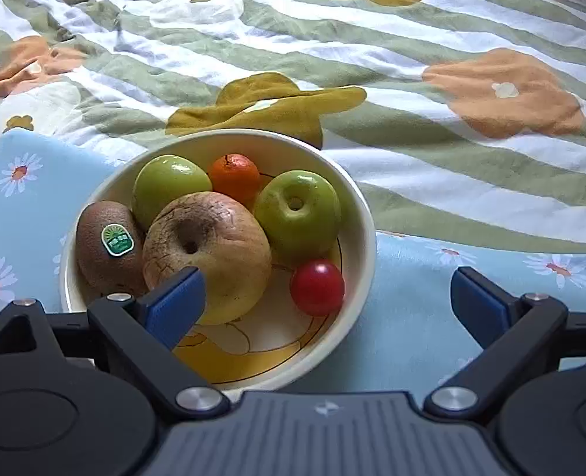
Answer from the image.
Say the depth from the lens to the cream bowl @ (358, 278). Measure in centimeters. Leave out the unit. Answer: 23.5
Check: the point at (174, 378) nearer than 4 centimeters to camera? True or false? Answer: false
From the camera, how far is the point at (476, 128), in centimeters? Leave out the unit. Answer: 57.7
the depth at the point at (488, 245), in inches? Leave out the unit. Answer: 18.7
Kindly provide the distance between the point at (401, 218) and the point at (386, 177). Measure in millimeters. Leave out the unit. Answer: 66
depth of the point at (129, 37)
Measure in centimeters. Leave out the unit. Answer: 84.0
